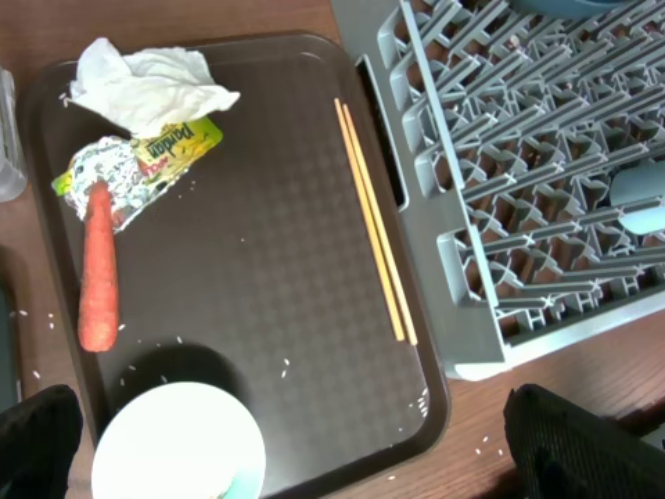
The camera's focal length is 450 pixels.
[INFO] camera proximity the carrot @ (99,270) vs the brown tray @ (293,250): The carrot
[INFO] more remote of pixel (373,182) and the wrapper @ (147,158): Pixel (373,182)
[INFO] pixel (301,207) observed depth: 41.3 cm
